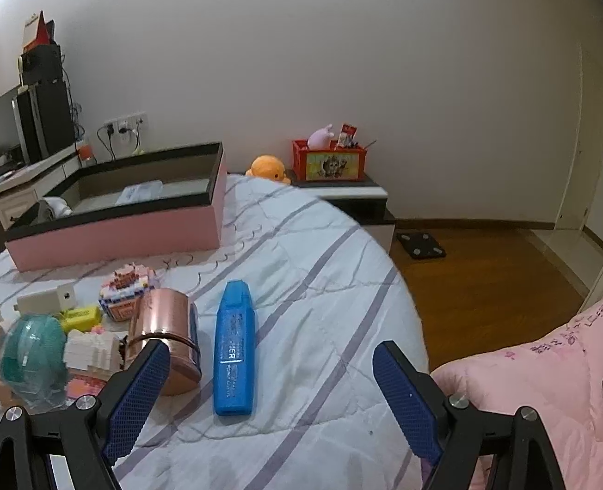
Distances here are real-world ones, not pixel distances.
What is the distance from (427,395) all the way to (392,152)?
1.623 meters

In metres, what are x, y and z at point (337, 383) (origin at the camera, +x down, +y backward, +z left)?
(0.078, -0.149, -0.022)

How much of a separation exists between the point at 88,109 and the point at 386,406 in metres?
1.652

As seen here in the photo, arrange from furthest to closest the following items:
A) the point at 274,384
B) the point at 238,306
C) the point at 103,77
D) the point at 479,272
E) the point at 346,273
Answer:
the point at 479,272, the point at 103,77, the point at 346,273, the point at 238,306, the point at 274,384

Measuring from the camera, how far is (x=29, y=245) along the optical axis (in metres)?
0.212

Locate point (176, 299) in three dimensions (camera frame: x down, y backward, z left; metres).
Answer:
(0.033, -0.161, 0.076)

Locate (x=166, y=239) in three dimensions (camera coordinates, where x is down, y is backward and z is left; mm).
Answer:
(-7, -253, 129)

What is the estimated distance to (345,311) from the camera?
0.199 metres

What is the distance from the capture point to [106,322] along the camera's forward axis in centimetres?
17.9

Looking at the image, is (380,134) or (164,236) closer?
(164,236)

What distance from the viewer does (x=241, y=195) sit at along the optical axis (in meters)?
0.371

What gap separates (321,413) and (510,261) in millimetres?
2021

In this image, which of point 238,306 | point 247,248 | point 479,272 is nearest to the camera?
point 238,306

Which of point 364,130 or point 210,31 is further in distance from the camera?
point 364,130

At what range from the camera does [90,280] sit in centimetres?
22.0

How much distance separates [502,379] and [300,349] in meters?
0.339

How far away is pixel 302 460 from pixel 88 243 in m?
0.275

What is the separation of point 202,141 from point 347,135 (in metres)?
0.734

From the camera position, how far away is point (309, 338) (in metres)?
0.178

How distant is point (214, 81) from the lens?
115.2 centimetres

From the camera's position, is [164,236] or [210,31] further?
[210,31]

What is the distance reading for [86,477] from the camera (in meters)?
0.032

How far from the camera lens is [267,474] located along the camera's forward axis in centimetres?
10.1
